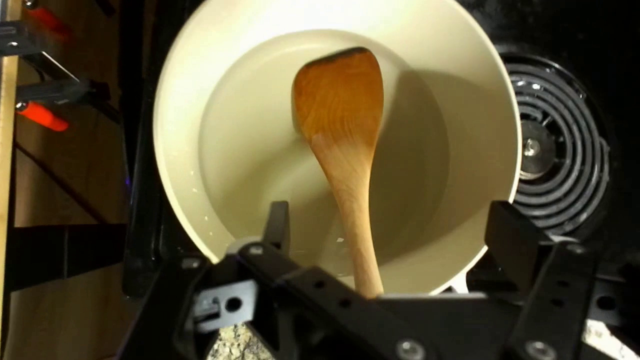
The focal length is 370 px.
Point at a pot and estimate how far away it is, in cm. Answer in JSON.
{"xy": [238, 164], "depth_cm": 31.9}
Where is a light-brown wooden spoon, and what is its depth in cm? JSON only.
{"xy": [338, 96], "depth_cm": 31.3}
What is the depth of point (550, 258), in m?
0.110
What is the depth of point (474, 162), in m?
0.304
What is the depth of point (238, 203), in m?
0.313
